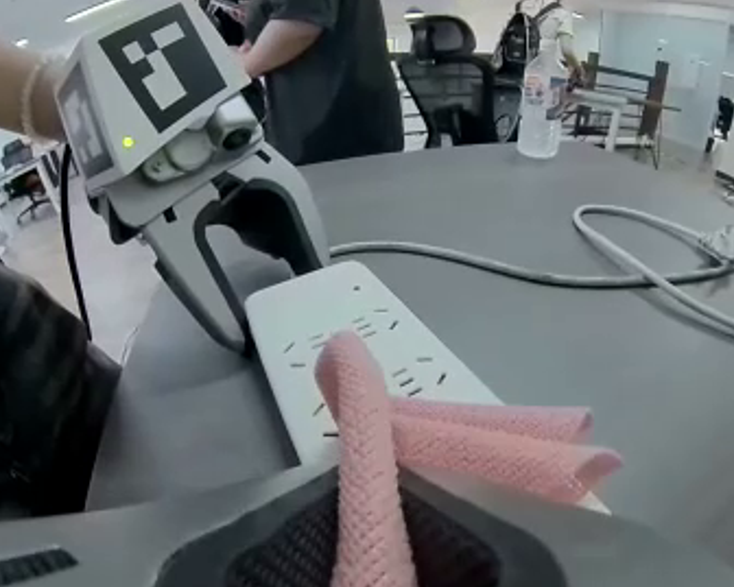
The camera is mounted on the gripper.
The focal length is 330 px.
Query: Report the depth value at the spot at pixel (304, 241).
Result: 23.1 cm
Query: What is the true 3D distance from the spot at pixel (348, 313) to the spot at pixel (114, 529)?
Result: 14.8 cm
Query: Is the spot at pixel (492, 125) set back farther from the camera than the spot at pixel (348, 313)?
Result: yes
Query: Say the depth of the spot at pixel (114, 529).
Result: 4.8 cm
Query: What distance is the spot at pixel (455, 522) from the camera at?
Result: 6.2 cm
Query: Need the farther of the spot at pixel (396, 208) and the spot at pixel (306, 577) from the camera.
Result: the spot at pixel (396, 208)
